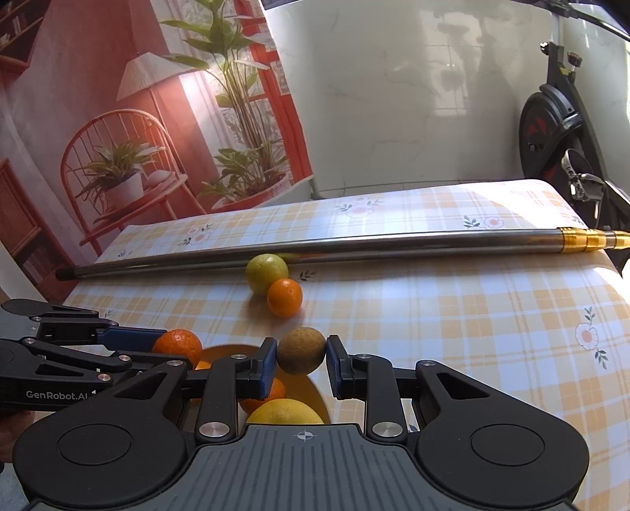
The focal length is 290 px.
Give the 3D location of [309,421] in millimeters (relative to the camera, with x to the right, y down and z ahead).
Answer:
(5, 89, 164)

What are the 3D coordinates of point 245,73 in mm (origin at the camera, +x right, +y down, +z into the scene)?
(-200, -709, 847)

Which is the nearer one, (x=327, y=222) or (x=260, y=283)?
(x=260, y=283)

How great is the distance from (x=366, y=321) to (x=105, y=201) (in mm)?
946

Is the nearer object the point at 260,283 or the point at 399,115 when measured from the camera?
the point at 260,283

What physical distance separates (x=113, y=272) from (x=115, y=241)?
0.199 m

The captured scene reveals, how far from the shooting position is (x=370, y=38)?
2.904 feet

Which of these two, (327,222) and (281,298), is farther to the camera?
(327,222)

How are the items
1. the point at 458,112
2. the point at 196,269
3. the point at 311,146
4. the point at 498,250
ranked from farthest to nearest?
the point at 311,146, the point at 458,112, the point at 196,269, the point at 498,250

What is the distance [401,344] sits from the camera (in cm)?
23.6

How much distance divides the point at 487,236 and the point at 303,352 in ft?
0.803

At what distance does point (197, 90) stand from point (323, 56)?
564 mm

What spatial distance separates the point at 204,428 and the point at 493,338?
9.42 inches

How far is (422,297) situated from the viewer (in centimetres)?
26.4

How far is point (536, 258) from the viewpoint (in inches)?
9.63

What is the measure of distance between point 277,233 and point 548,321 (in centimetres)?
35.4

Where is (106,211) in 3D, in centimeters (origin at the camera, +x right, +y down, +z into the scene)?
(-66.4, -21.7, 82.5)

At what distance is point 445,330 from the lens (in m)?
0.231

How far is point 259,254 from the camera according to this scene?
35.0 centimetres

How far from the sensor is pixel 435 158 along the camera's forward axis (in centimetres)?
120.3

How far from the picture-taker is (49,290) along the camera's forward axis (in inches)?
31.27

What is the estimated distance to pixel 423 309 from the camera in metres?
0.254

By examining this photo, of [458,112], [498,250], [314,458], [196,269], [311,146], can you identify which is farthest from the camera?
[311,146]
